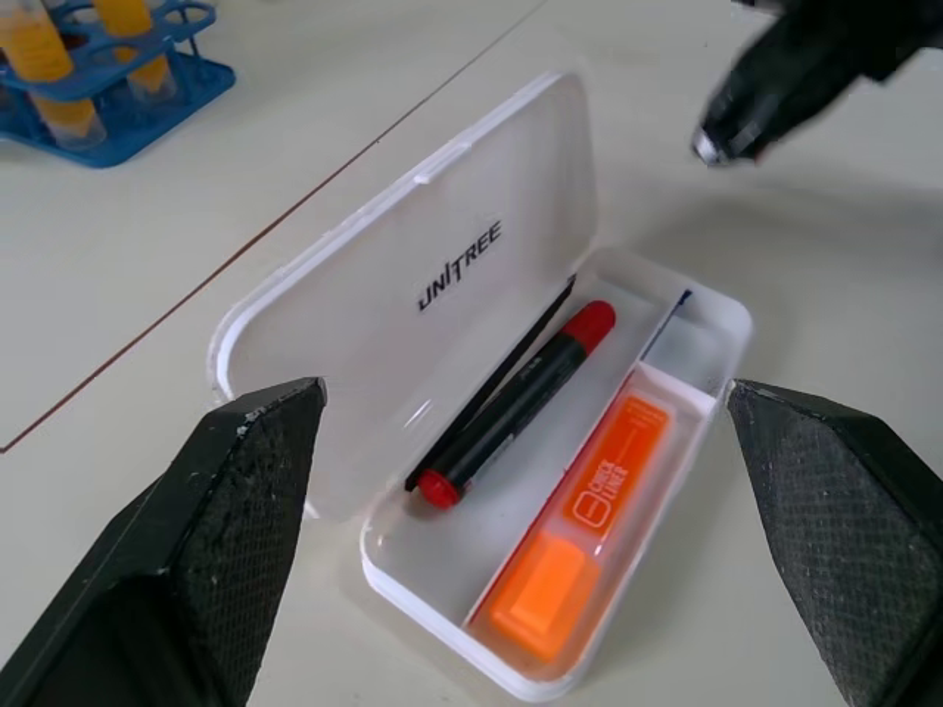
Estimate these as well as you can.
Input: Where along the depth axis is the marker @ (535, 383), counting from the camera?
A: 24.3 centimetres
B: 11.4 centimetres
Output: A: 24.3 centimetres
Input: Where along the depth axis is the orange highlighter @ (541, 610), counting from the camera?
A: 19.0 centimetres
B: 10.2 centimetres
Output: A: 19.0 centimetres
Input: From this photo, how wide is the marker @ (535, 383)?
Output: 1.7 centimetres
